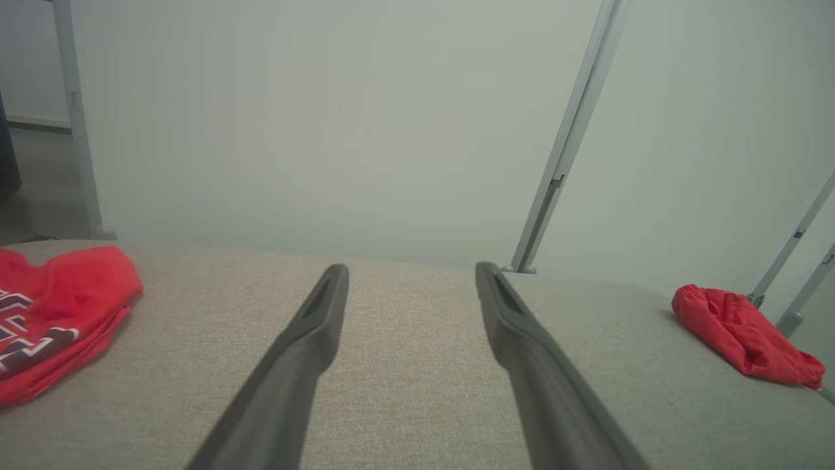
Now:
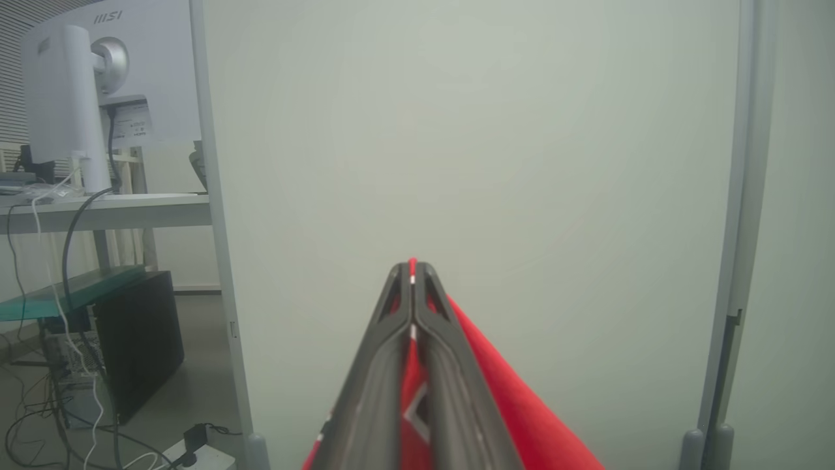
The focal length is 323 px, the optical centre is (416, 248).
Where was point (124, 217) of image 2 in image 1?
out of view
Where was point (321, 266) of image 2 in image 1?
[193, 42]
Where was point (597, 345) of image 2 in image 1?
[451, 183]
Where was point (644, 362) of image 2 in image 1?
[485, 205]
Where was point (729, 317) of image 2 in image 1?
[553, 180]
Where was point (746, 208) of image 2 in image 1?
[590, 91]
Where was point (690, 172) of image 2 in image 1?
[557, 43]
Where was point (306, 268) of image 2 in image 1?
[174, 41]
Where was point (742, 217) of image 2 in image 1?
[585, 98]
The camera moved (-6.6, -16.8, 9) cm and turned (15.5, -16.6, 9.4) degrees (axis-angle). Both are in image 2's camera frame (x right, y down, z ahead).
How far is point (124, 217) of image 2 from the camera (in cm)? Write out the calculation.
In image 1: out of view, so can't triangulate
Depth by eye ≈ 66.4 cm
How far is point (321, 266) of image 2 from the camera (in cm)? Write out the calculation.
In image 1: (193, 42)
Lens distortion: too large to triangulate
Depth by eye ≈ 60.9 cm
